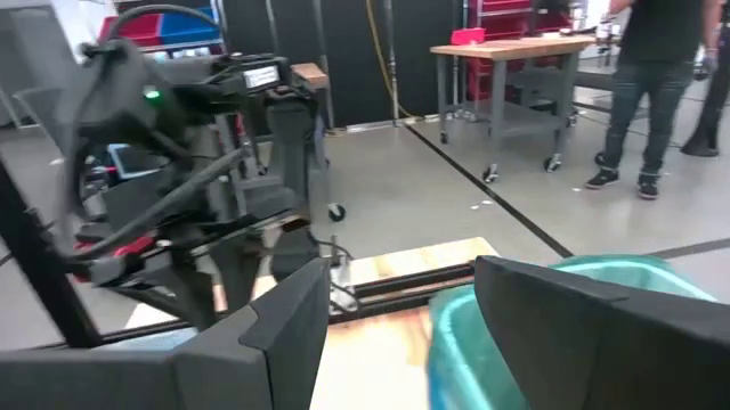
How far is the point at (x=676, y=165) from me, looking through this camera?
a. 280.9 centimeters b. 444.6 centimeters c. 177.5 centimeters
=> a
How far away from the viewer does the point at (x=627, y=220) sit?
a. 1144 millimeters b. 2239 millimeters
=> b
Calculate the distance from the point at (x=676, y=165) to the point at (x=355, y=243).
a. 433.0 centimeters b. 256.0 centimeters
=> b
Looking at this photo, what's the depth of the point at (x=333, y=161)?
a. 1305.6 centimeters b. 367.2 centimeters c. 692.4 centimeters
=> b
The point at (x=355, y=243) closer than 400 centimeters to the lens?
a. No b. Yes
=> b
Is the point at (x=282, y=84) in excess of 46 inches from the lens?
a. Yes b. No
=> b
